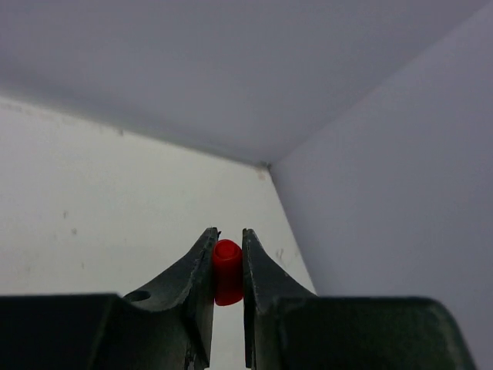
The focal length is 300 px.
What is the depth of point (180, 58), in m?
0.513
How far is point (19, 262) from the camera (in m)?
0.336
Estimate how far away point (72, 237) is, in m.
0.391
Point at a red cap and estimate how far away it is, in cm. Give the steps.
Location: (226, 253)
Endpoints: (227, 239), (228, 304)
Size in the image = sqrt((228 - 227)**2 + (304 - 239)**2) = 65 px
True size ~ 2.6 cm
Depth = focal length * true size / size in the image = 300 * 2.6 / 65 = 12.0 cm
